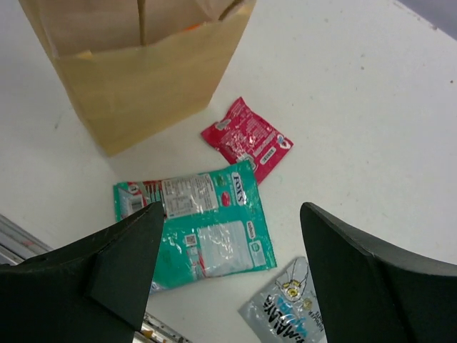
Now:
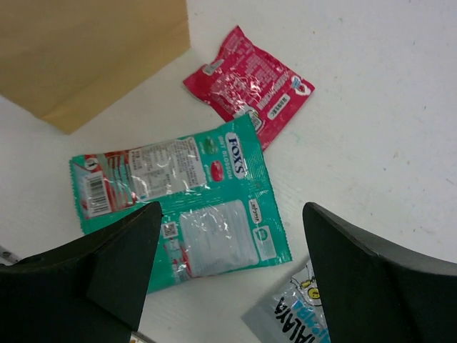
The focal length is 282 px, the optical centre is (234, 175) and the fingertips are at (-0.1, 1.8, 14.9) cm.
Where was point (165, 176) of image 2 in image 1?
[188, 200]
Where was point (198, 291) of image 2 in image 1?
[209, 288]
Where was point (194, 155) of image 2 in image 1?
[210, 186]
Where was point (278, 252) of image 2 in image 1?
[267, 261]
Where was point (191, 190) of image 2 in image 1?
[207, 212]
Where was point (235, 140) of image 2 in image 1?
[237, 177]
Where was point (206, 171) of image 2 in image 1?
[218, 198]
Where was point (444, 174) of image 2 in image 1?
[381, 210]
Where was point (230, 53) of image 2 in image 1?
[235, 115]
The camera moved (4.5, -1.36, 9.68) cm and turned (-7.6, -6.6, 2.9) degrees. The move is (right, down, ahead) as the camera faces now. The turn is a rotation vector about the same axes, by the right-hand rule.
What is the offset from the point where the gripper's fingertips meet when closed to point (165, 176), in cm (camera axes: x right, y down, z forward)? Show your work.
Same point in image 1: (188, 200)
Lens distortion: small
Without the rotation = (188, 200) rotated by (7.6, 6.6, -2.9) degrees = (221, 164)
Parallax in x = 221 - 165 = 56 px
Pixels from centre = 221 - 234 = -13 px
Depth = (focal length * move right - pixels from centre * move ahead) / parallax = (282 * 4.5 - (-13) * 9.68) / 56 = (1269 - (-125.84)) / 56 = 1394.84 / 56 = 24.9 cm
Right of the camera = (x - centre x) * depth / focal length = (165 - 234) * 24.9 / 282 = -6.1 cm
Down from the camera = (y - centre y) * depth / focal length = (176 - 175) * 24.9 / 282 = 0.1 cm
From the fingertips = (right, down, depth) - fingertips = (-6.1, 0.1, 24.9) - (-0.1, 1.8, 14.9) = (-6.0, -1.7, 10.0) cm
If I closed now, would that point be between the fingertips? no
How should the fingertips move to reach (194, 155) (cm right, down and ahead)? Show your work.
Same point in image 1: (210, 186)
Lens distortion: small
Without the rotation = (210, 186) rotated by (7.6, 6.6, -2.9) degrees = (242, 149)
Parallax in x = 242 - 194 = 48 px
Pixels from centre = 242 - 234 = 8 px
Depth = (focal length * move right - pixels from centre * move ahead) / parallax = (282 * 4.5 - 8 * 9.68) / 48 = (1269 - 77.44) / 48 = 1191.56 / 48 = 24.8 cm
Right of the camera = (x - centre x) * depth / focal length = (194 - 234) * 24.8 / 282 = -3.5 cm
Down from the camera = (y - centre y) * depth / focal length = (155 - 175) * 24.8 / 282 = -1.8 cm
From the fingertips = (right, down, depth) - fingertips = (-3.5, -1.8, 24.8) - (-0.1, 1.8, 14.9) = (-3.4, -3.6, 9.9) cm
If I closed now, would that point be between the fingertips? no
